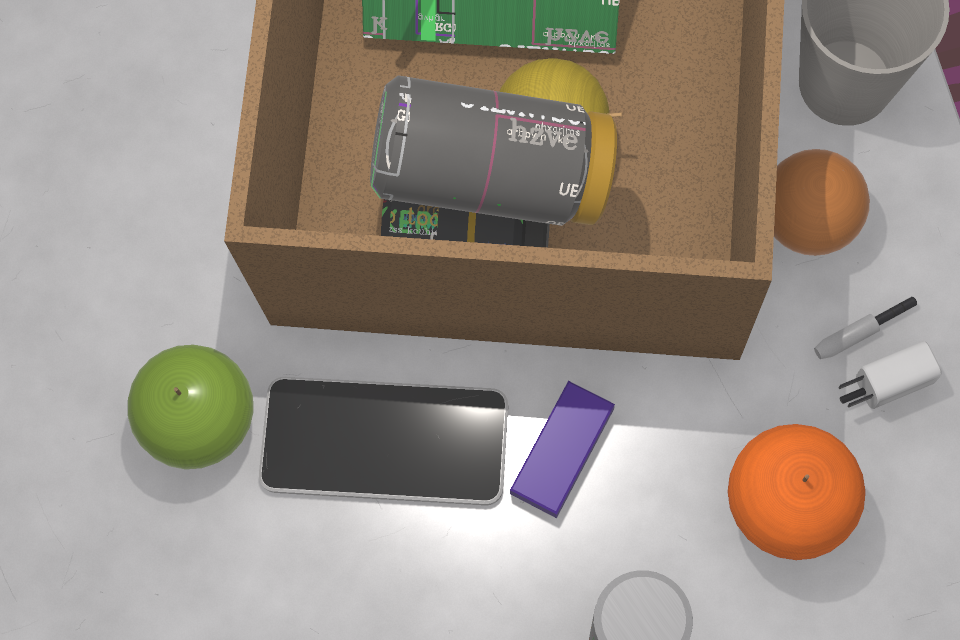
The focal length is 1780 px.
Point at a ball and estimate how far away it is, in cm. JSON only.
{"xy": [819, 202], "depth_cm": 108.6}
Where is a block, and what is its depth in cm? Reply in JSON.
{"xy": [562, 449], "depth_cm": 109.9}
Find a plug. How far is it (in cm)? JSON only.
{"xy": [894, 376], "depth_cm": 109.0}
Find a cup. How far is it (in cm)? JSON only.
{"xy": [863, 46], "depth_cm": 117.9}
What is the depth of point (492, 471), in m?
1.106
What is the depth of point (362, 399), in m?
1.121
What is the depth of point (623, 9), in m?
1.194
